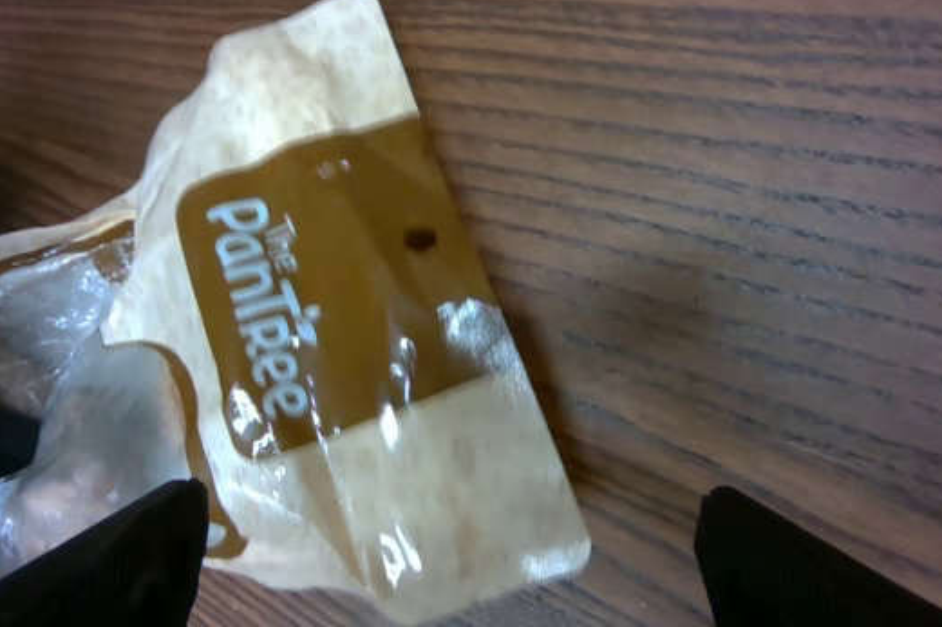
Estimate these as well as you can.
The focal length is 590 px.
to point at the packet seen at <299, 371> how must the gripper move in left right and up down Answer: 1.4 inches to the left, 0.1 inches up.
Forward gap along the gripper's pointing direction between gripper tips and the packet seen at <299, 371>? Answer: 1.6 inches.
